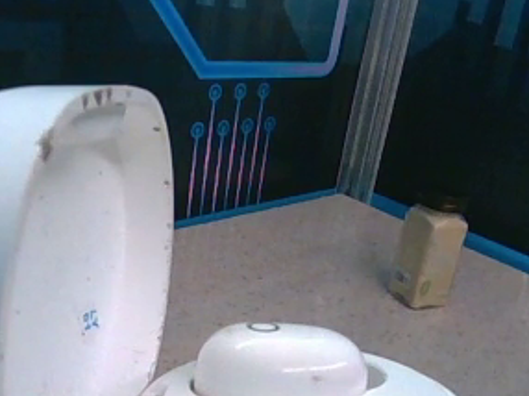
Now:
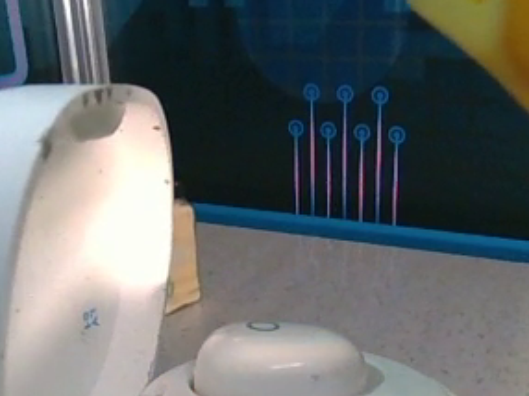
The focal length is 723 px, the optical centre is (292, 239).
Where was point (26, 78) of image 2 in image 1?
[332, 70]
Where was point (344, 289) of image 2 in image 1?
out of view
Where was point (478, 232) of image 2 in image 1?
out of view
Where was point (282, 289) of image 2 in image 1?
[517, 320]
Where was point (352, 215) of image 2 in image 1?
out of view
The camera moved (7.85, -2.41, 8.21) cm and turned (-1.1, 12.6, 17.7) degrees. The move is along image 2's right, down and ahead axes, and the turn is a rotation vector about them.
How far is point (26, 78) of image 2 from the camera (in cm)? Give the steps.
Same point in image 1: (332, 70)
Lens distortion: small
With the camera's turn undone = (332, 70) rotated by (1.1, -12.6, -17.7) degrees = (117, 72)
Disparity in x = 117 − 26 = 91 px
Pixels from centre = 117 − 292 = -175 px
Depth = (focal length × move right − pixels from centre × move ahead) / disparity = (723 × 7.85 − (-175) × 8.21) / 91 = (5675.55 − (-1436.75)) / 91 = 7112.3 / 91 = 78.2 cm
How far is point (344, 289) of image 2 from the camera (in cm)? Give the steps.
Same point in image 1: out of view, so can't triangulate
Depth by eye ≈ 60.4 cm
